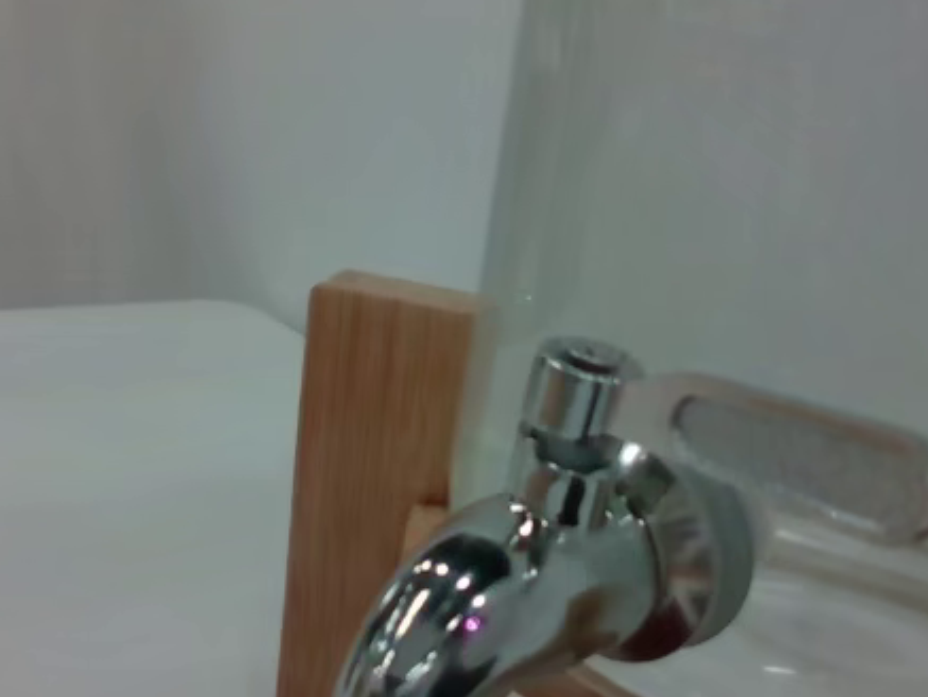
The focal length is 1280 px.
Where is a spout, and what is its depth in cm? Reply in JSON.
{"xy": [510, 598], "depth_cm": 16.6}
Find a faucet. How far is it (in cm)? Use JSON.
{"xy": [614, 549], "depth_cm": 17.3}
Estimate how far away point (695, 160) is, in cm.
17.4
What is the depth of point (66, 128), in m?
0.805
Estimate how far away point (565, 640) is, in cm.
17.1
